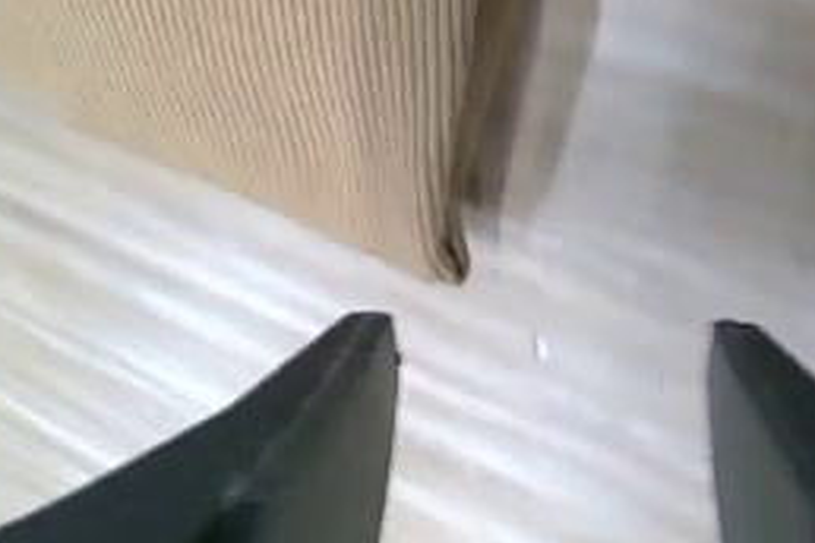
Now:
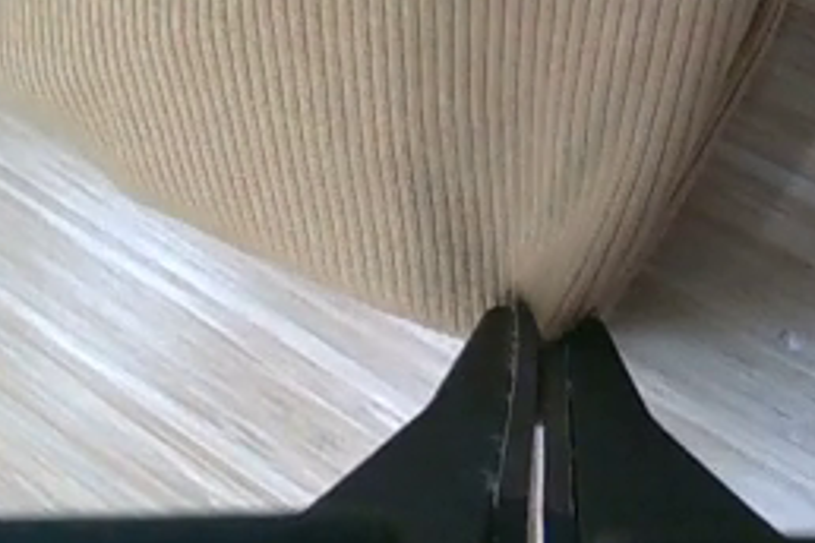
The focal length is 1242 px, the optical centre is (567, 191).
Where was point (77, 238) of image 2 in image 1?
[58, 346]
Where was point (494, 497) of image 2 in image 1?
on the gripper
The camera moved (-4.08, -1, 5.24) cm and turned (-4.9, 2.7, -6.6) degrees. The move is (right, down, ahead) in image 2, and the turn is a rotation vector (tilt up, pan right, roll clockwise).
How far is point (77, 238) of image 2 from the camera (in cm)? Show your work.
Match in image 1: (58, 346)
Lens distortion: small
With the camera's turn undone = (58, 346) rotated by (4.9, -2.7, 6.6) degrees = (-18, 178)
Shift in x = -18 − 77 = -95 px
Pixels from centre = -18 − 567 = -585 px
Depth = (focal length × move right − pixels from centre × move ahead) ÷ shift = (1242 × (-4.08) − (-585) × 5.24) ÷ (-95) = (-5067.36 − (-3065.4)) ÷ (-95) = -2001.96 ÷ (-95) = 21.1 cm
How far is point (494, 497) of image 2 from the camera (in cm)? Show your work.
Match in image 1: it moves with the camera, so can't triangulate
Depth ≈ 8.8 cm
